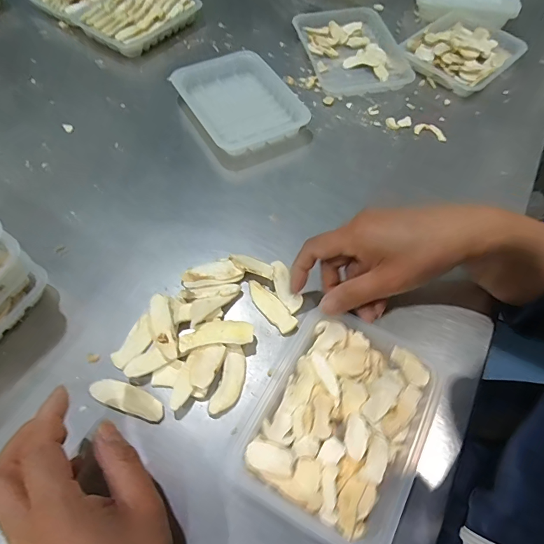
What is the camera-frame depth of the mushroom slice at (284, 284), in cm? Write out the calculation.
Edges: (272, 262), (297, 311)
Actual size parallel to the image plane ≈ 5.4 cm
Size in the image = √((297 − 272)² + (311 − 262)²) = 55 px
Focal length ≈ 360 px
Depth = focal length × actual size ÷ size in the image = 360 × 5.4 ÷ 55 = 35.3 cm
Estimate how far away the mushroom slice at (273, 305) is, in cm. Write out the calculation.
Edges: (248, 282), (293, 332)
Actual size parallel to the image plane ≈ 6.4 cm
Size in the image = √((293 − 248)² + (332 − 282)²) = 67 px
Depth = focal length × actual size ÷ size in the image = 360 × 6.4 ÷ 67 = 34.4 cm
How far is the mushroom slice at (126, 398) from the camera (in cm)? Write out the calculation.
Edges: (89, 386), (164, 412)
Actual size parallel to the image plane ≈ 6.6 cm
Size in the image = √((164 − 89)² + (412 − 386)²) = 79 px
Depth = focal length × actual size ÷ size in the image = 360 × 6.6 ÷ 79 = 30.1 cm
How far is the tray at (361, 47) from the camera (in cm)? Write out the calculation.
Edges: (293, 18), (413, 80)
Actual size parallel to the image plane ≈ 19.8 cm
Size in the image = √((413 − 293)² + (80 − 18)²) = 135 px
Depth = focal length × actual size ÷ size in the image = 360 × 19.8 ÷ 135 = 52.8 cm
